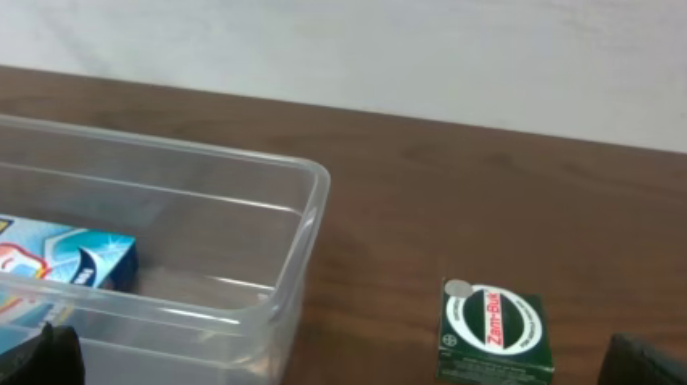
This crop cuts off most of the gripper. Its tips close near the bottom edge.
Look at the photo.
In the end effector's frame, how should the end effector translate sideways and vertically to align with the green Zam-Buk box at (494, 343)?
right: 0.085 m, down: 0.132 m
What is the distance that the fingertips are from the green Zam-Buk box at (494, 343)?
0.222 m
